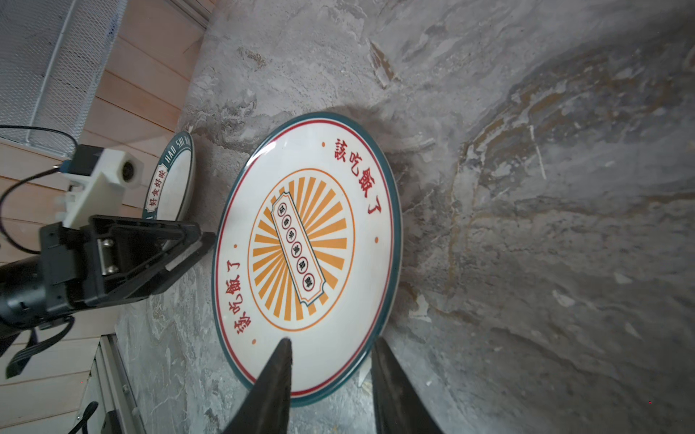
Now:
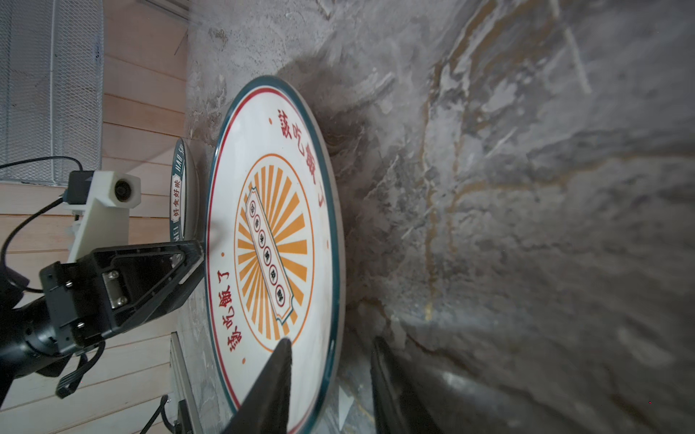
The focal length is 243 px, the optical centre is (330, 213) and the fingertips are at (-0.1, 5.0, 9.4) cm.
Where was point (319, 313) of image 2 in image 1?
[358, 293]
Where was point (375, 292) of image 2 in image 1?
[405, 278]
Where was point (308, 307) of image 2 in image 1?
[342, 290]
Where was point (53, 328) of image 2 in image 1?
[44, 286]
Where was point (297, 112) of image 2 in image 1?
[365, 145]
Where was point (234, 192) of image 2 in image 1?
[260, 193]
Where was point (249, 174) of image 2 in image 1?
[283, 181]
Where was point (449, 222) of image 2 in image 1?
[466, 233]
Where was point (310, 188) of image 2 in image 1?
[358, 200]
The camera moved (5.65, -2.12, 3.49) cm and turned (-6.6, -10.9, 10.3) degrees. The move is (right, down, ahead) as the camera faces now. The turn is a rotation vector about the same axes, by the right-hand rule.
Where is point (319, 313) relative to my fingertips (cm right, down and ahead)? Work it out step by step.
In image 1: (358, 293)
Lens distortion: small
Without the rotation = (358, 293) rotated by (6.6, 10.9, -10.3) degrees = (417, 255)
Shift in x = 417 − 319 = 98 px
Pixels from centre = 417 − 330 = 87 px
Depth = (focal length × move right − pixels from centre × move ahead) ÷ shift = (243 × 5.65 − 87 × 3.49) ÷ 98 = (1372.95 − 303.63) ÷ 98 = 1069.32 ÷ 98 = 10.9 cm
Right of the camera ≈ -0.5 cm
Down from the camera ≈ 4.2 cm
Offset = (right, down, depth) − fingertips = (-0.5, 4.2, 10.9) − (-0.1, 5.0, 9.4) = (-0.4, -0.8, 1.5) cm
Would closing now pinch that exact spot? no
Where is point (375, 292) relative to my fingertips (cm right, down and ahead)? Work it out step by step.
In image 1: (405, 278)
Lens distortion: small
Without the rotation = (405, 278) rotated by (6.6, 10.9, -10.3) degrees = (466, 234)
Shift in x = 466 − 375 = 91 px
Pixels from centre = 466 − 330 = 136 px
Depth = (focal length × move right − pixels from centre × move ahead) ÷ shift = (243 × 5.65 − 136 × 3.49) ÷ 91 = (1372.95 − 474.64) ÷ 91 = 898.31 ÷ 91 = 9.9 cm
Right of the camera ≈ 1.8 cm
Down from the camera ≈ 3.0 cm
Offset = (right, down, depth) − fingertips = (1.8, 3.0, 9.9) − (-0.1, 5.0, 9.4) = (1.9, -2.0, 0.5) cm
Would closing now pinch that exact spot? maybe
